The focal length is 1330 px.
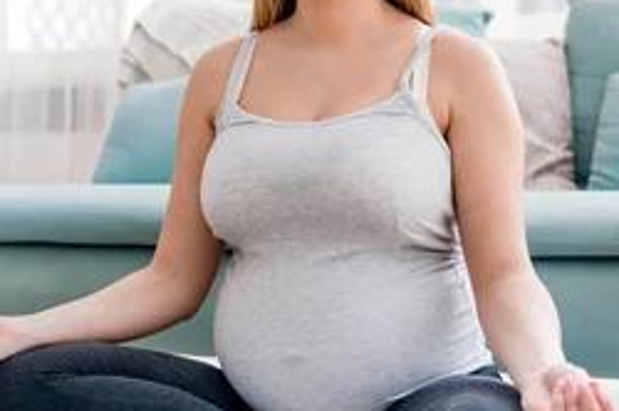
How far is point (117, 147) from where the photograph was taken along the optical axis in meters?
2.70

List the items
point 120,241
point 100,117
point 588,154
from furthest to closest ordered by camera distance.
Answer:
point 100,117
point 588,154
point 120,241

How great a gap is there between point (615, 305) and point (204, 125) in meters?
0.70

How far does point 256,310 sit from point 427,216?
220 millimetres

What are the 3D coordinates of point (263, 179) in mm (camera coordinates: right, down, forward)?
(-51, -29, 1483)

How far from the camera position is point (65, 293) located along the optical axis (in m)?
2.28

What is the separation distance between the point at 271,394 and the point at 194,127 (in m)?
0.36

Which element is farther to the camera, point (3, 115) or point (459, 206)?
point (3, 115)

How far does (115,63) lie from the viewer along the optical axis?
13.0ft

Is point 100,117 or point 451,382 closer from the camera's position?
point 451,382

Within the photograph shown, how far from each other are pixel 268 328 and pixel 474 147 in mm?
306

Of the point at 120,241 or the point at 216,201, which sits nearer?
the point at 216,201

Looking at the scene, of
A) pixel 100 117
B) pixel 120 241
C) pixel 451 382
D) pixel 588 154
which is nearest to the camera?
pixel 451 382

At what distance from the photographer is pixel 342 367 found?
1461mm

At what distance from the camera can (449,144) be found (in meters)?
1.53

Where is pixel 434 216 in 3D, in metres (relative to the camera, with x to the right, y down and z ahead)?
(0.14, 0.01, 1.48)

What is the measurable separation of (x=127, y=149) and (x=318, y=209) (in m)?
1.28

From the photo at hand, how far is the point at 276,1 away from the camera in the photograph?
5.51 feet

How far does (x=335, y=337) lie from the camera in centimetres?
146

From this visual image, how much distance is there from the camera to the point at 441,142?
1.50 metres

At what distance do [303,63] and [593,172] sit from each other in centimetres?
110

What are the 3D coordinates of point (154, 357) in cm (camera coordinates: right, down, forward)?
(-18, 18, 157)

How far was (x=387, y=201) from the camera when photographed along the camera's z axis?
4.74 feet
